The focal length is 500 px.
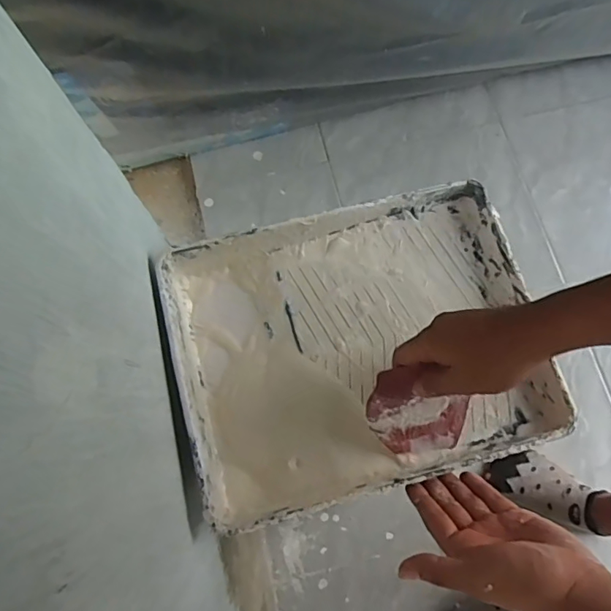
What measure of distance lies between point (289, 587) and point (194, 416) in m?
0.576

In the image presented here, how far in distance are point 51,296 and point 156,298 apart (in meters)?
0.215

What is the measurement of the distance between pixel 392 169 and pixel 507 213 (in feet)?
0.844

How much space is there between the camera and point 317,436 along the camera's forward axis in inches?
19.93

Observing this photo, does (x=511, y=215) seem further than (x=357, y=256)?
Yes

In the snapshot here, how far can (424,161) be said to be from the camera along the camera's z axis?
105.9 centimetres

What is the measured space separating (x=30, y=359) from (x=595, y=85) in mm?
1232

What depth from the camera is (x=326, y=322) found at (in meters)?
0.531

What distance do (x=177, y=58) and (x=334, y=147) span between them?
0.425 meters

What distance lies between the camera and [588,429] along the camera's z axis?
36.65 inches

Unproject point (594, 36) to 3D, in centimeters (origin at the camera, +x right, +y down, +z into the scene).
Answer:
(55.5, -51.7, 95.9)

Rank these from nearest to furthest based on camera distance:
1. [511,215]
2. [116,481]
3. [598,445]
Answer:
[116,481] → [598,445] → [511,215]

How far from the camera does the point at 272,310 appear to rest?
0.542 m

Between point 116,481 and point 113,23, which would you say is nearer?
point 116,481

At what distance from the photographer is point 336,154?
3.510 ft

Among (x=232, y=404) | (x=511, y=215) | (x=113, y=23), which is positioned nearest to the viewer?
(x=232, y=404)

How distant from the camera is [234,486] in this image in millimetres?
504

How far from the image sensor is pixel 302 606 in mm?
867

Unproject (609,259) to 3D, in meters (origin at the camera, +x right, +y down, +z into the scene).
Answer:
(0.614, -0.094, 1.011)

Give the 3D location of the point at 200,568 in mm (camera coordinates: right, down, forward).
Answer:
(-95, 238, 452)

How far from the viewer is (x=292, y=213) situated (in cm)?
106.1

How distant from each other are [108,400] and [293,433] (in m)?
0.233

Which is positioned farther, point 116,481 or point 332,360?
point 332,360
